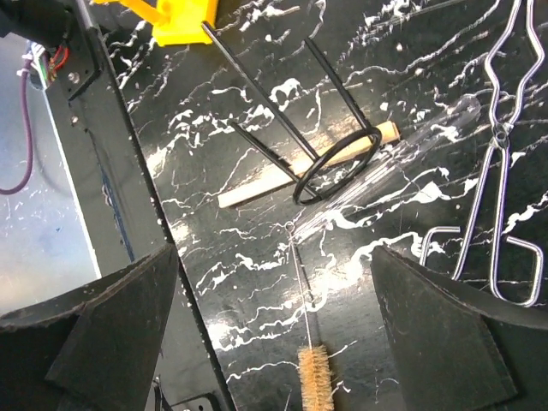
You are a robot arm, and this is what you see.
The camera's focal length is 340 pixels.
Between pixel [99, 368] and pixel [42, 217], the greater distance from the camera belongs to pixel [42, 217].
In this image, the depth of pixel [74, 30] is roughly 444 millimeters.
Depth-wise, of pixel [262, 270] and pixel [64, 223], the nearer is pixel [262, 270].
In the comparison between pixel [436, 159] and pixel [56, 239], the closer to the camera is pixel [436, 159].
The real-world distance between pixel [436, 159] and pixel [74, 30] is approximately 480 millimeters.
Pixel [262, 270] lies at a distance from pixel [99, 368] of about 243 millimeters.
